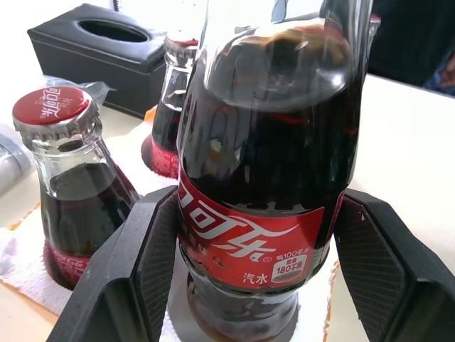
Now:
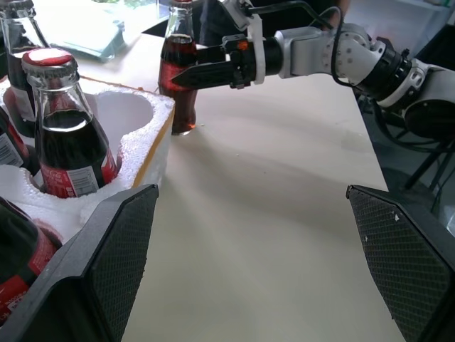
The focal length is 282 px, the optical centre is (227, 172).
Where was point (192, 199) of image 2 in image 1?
hidden
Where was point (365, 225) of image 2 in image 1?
on the gripper
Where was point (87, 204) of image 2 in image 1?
hidden
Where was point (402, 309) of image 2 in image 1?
on the gripper
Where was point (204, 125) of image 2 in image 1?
hidden
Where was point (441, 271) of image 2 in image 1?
on the gripper
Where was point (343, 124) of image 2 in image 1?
out of view
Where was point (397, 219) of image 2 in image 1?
on the gripper
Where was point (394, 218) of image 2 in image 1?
on the gripper
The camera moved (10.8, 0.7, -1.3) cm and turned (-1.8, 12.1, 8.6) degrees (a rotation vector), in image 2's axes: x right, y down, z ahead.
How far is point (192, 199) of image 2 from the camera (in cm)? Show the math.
In image 1: hidden, so can't triangulate
Estimated depth ≈ 33.0 cm
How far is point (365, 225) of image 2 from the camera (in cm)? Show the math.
In image 1: it moves with the camera, so can't triangulate
Estimated depth ≈ 9.1 cm
